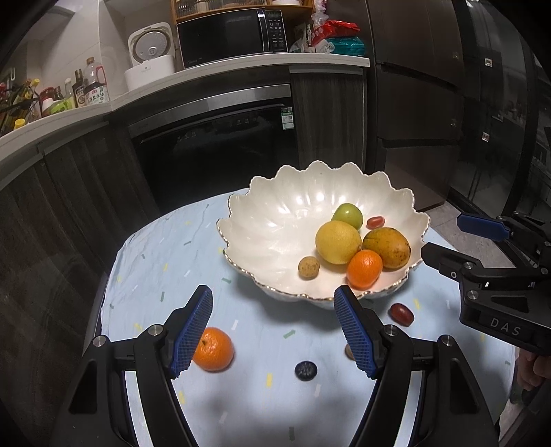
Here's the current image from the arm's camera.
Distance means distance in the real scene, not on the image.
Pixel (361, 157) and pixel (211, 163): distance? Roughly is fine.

65cm.

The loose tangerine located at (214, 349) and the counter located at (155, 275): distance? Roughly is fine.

18cm.

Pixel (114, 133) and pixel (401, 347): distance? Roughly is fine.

84cm.

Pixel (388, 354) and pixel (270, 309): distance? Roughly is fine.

19cm.

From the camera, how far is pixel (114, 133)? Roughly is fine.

51cm.

